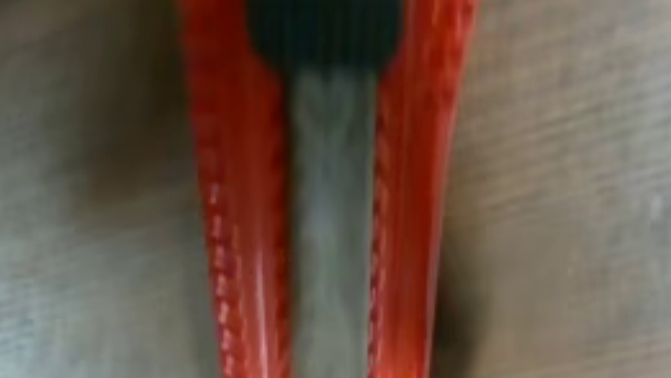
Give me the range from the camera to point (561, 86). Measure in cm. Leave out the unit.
8.8

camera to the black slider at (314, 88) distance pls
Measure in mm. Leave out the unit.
80

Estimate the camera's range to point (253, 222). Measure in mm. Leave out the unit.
89

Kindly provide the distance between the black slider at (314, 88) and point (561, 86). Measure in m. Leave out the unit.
0.026

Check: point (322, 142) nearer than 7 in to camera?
Yep

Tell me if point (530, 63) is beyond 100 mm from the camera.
Nope

